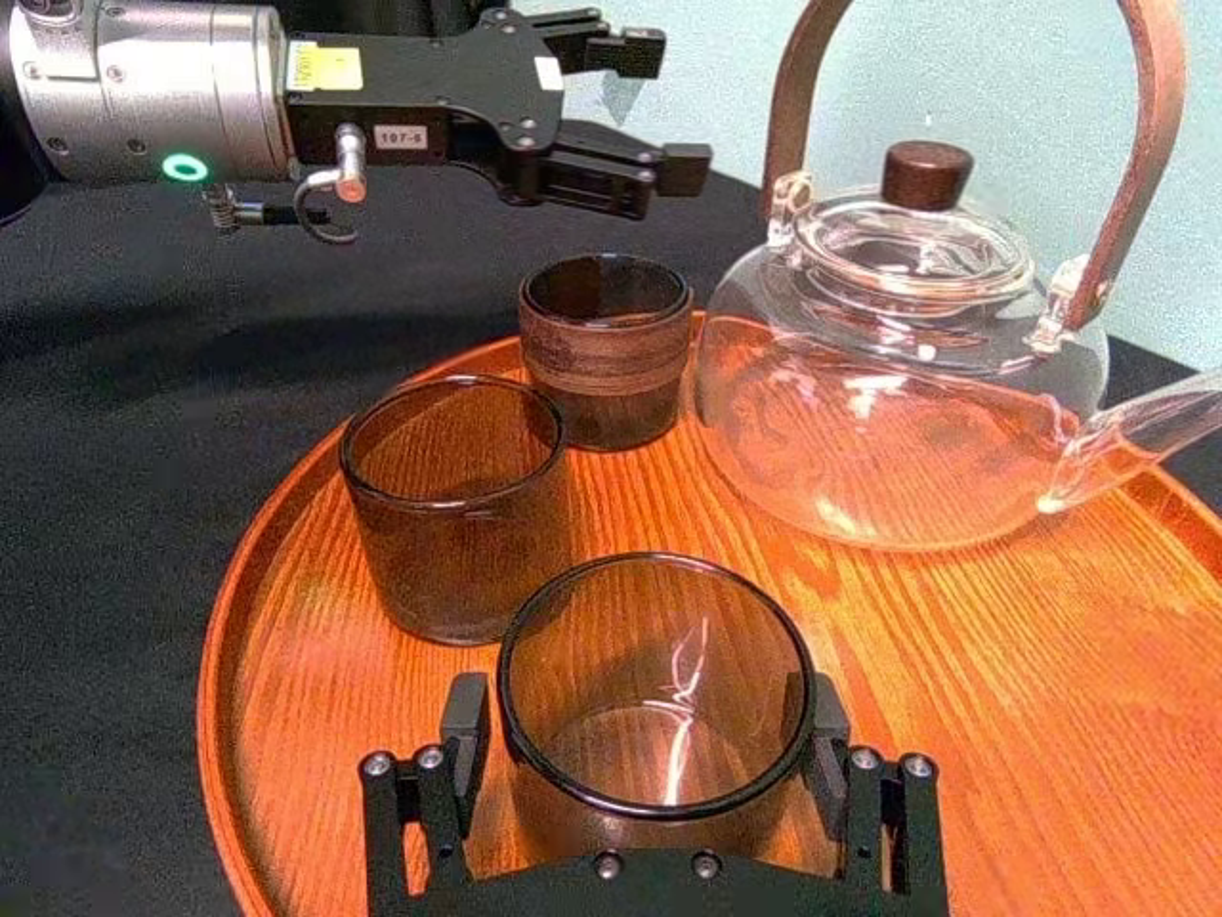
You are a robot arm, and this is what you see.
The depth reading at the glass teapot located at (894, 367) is 23.1 cm.
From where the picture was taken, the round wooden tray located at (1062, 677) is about 22.2 cm away.
